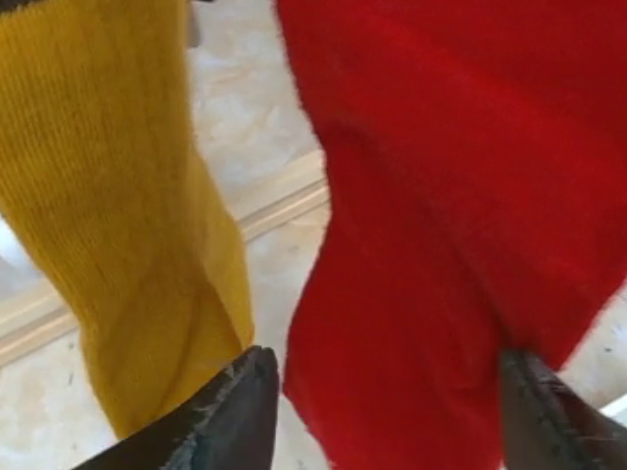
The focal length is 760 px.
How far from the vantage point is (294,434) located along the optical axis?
1.343 feet

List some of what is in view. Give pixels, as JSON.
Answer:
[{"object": "red sock", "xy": [580, 95]}, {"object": "yellow sock", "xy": [95, 185]}]

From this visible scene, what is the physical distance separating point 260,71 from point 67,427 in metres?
0.27

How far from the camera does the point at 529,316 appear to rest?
0.423 ft

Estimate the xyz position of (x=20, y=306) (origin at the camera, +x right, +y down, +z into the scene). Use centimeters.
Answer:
(-14.9, 3.7, 40.1)

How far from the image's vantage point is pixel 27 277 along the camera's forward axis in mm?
449

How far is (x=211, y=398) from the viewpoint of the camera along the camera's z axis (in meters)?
0.12

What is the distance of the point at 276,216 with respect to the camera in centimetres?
46.8

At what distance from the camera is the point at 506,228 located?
0.404ft

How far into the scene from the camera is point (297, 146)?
1.666 ft

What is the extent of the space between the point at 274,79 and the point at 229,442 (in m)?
0.45

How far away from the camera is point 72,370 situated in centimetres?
42.2

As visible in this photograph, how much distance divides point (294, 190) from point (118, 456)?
370 millimetres

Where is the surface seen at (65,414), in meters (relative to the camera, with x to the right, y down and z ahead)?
(-0.130, 0.096, 0.410)
